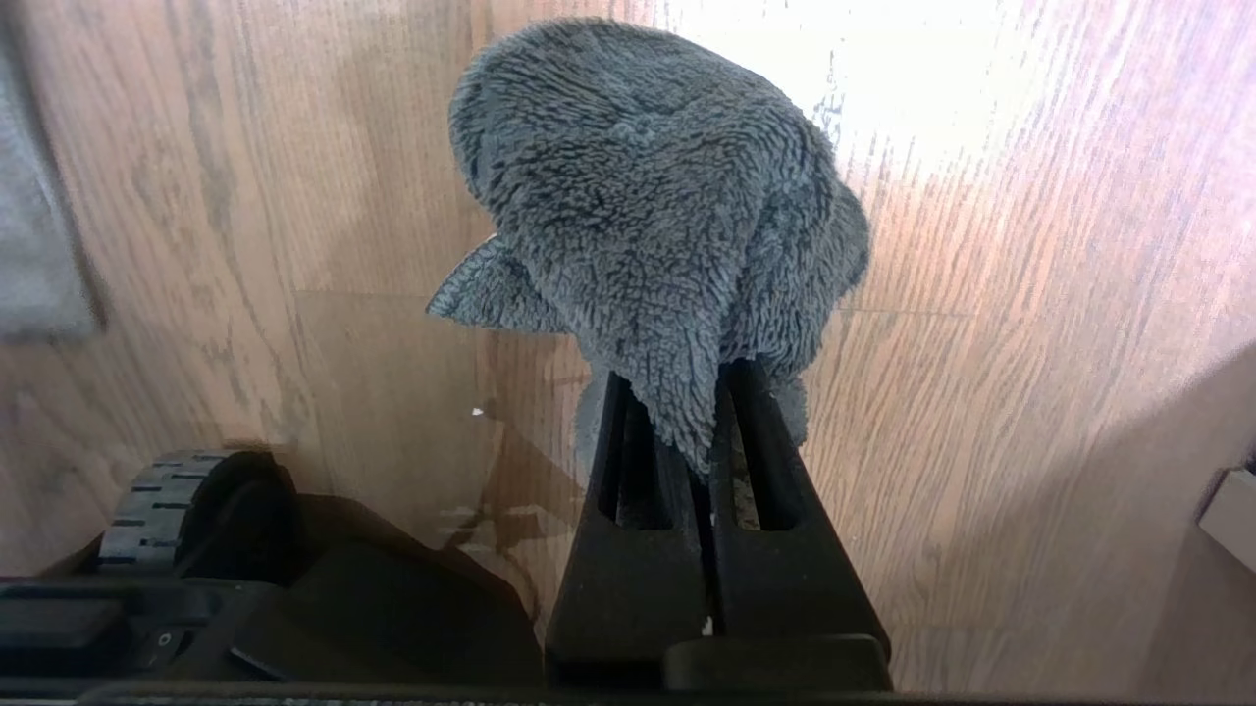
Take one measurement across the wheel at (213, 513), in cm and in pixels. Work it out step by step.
Real size ≈ 12.6 cm
Opposite edges: (117, 509), (295, 517)
Apparent size = √((295 - 117)² + (517 - 509)²) = 178 px
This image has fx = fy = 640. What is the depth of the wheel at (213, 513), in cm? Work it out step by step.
Distance from the camera = focal length · real size / apparent size = 640 · 12.6 / 178 = 45.3 cm
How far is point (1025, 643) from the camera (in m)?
0.59
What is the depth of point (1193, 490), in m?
0.51
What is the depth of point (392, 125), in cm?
41.9
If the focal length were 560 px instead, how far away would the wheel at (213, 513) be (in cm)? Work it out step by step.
Distance from the camera = focal length · real size / apparent size = 560 · 12.6 / 178 = 39.6 cm
